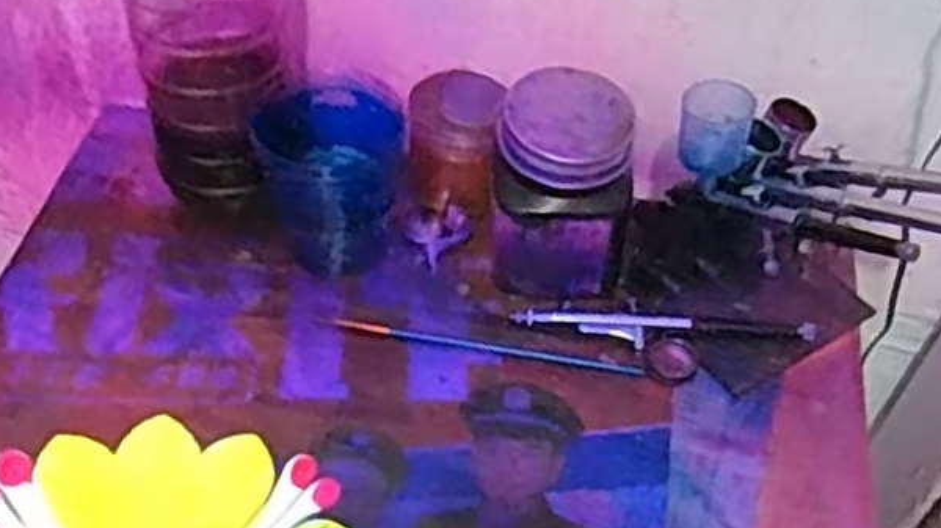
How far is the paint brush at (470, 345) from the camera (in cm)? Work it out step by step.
Edge pixels: (332, 324), (645, 372)
True span across the line of sight: about 15.7 cm
Span in the image = sqrt((645 - 332)^2 + (372 - 324)^2) = 317 px
Focal length: about 1080 px
Depth = focal length * true span / span in the image = 1080 * 15.7 / 317 = 53.5 cm
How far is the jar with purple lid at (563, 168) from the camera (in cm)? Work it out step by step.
Edge pixels: (565, 67), (560, 299)
True span across the line of sight: about 11.5 cm
Span in the image = sqrt((565 - 560)^2 + (299 - 67)^2) = 232 px
Depth = focal length * true span / span in the image = 1080 * 11.5 / 232 = 53.5 cm
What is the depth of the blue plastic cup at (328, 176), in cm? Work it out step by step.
Edge pixels: (330, 79), (330, 276)
True span across the line of sight: about 10.1 cm
Span in the image = 276 - 79 = 197 px
Depth = focal length * true span / span in the image = 1080 * 10.1 / 197 = 55.4 cm
